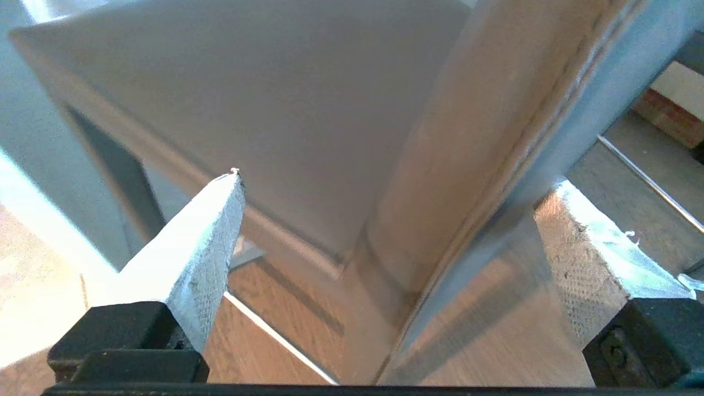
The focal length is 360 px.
In this picture, how far from the camera is the spot at pixel column 335, row 369? Answer in a sentence.
Answer: The camera is 696 mm from the spot at pixel column 335, row 369.
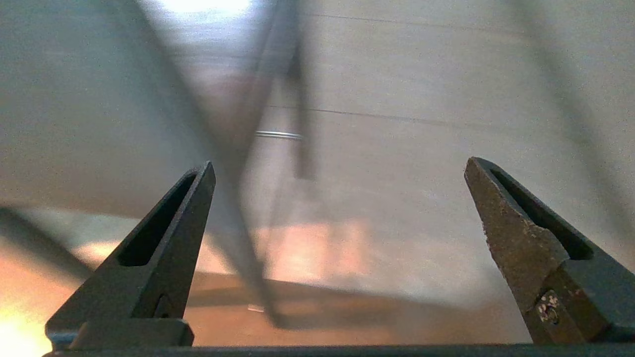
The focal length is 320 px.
In this picture, how far from the camera is the spot at pixel column 427, row 305? Answer in a sentence.
Answer: The camera is 760 mm from the spot at pixel column 427, row 305.
